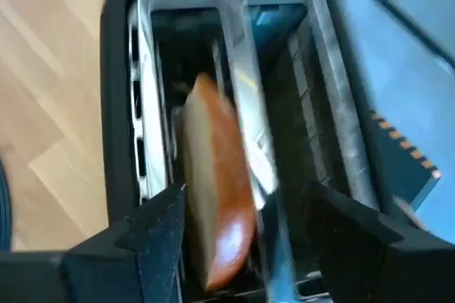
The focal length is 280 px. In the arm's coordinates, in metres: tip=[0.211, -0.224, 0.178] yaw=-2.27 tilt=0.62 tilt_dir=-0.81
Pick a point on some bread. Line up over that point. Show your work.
Bread: at (219, 211)
Going straight down, the gripper lands at: (233, 199)
Offset right in the picture ≈ -0.006 m
Offset up in the picture ≈ -0.005 m
Picture right, in the arm's axes = (cos(yaw), sin(yaw)) = (cos(-2.27), sin(-2.27)) = (-0.644, -0.765)
Picture up, in the arm's axes = (-sin(yaw), cos(yaw)) = (0.765, -0.644)
Move = offset right × picture right + offset up × picture up = -0.006 × (-0.644, -0.765) + (-0.005) × (0.765, -0.644) = (0.000, 0.008) m
Target = tip + move = (0.211, -0.224) + (0.000, 0.008) = (0.211, -0.216) m
Distance to move = √(0.000² + 0.008²) = 0.008 m
Lined up before the move (within 0.02 m)? 0.008 < 0.02, so yes
